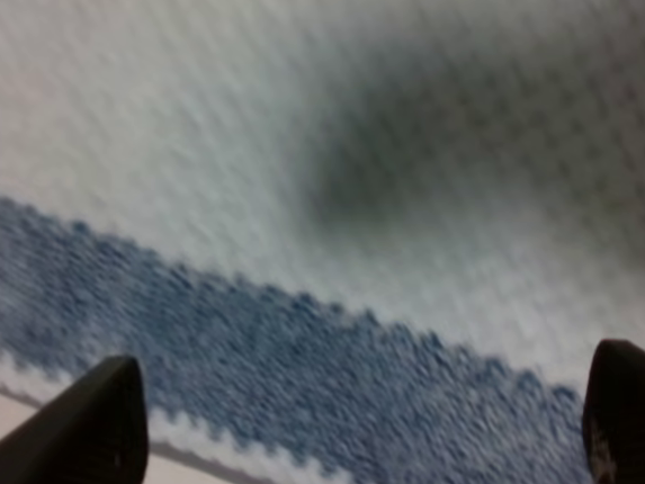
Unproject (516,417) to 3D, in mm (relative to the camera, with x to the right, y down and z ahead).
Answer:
(48, 43, 171)

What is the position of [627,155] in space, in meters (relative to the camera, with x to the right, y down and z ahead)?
(0.067, -0.019, 0.151)

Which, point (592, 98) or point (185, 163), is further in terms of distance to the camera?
point (185, 163)

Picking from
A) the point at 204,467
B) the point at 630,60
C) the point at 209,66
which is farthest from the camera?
the point at 204,467

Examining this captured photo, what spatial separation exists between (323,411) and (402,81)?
0.289ft

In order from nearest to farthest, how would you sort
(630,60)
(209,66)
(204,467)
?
1. (630,60)
2. (209,66)
3. (204,467)

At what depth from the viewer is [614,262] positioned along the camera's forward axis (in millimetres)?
157

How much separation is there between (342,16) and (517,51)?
0.041 m

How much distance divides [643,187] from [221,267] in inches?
4.11

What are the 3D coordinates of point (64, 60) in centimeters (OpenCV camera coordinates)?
(-6.7, -4.7, 18.0)

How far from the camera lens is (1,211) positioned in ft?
0.643

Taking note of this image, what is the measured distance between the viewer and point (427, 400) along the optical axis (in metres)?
0.176

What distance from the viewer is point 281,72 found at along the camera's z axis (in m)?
0.167

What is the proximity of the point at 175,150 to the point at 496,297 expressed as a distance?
0.090 m

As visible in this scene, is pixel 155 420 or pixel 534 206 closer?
pixel 534 206

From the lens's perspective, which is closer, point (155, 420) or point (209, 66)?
point (209, 66)

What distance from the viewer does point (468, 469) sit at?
0.177 m

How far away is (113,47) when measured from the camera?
17.6 centimetres

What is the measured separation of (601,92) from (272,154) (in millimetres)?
77

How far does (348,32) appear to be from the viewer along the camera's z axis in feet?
0.525

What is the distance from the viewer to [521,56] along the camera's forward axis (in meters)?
0.152

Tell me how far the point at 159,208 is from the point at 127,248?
0.050 ft

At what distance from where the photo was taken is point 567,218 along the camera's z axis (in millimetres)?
157
